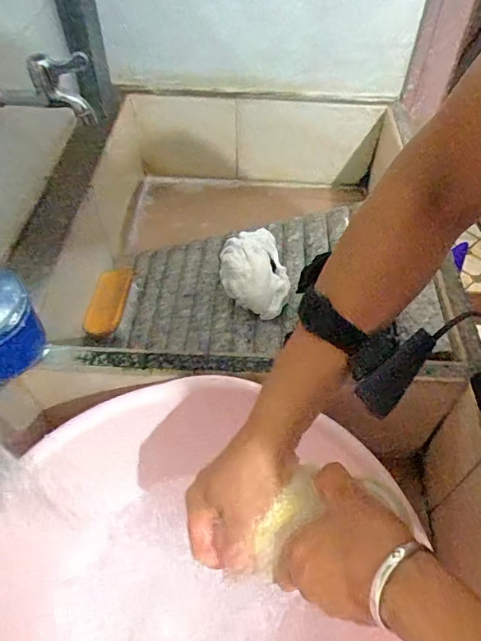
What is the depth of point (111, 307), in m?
0.724
